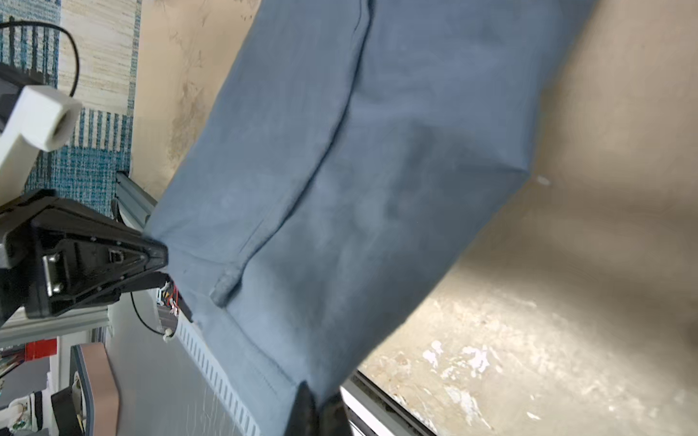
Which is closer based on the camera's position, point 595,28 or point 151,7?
point 595,28

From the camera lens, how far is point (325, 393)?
0.083 m

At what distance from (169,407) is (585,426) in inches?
19.17

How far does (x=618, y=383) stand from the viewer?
14.3 cm

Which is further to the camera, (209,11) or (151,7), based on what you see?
(151,7)

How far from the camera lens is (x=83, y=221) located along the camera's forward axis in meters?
0.203

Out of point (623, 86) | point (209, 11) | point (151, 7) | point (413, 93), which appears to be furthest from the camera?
point (151, 7)

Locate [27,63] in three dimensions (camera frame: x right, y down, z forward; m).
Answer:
(-0.527, -0.238, 0.473)

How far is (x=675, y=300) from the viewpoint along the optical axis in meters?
0.132

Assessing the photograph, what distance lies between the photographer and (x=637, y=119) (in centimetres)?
13.6

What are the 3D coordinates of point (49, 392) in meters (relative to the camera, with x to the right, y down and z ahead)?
(-0.927, 0.506, 0.914)

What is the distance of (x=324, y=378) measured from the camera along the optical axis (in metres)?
0.089

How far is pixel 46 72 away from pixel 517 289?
72.6 centimetres

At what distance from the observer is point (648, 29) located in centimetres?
13.3

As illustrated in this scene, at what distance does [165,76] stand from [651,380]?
54.6 cm

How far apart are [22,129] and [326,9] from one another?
196 mm

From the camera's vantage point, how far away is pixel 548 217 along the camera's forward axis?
155 mm

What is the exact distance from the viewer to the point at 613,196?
0.141 meters

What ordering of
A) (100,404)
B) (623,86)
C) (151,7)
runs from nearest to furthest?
1. (623,86)
2. (151,7)
3. (100,404)

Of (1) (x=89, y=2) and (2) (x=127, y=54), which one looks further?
(2) (x=127, y=54)

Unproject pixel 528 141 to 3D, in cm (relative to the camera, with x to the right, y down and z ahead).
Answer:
(7.5, -3.1, 14.7)

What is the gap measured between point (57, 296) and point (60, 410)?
0.633m

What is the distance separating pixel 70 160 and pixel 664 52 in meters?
0.764
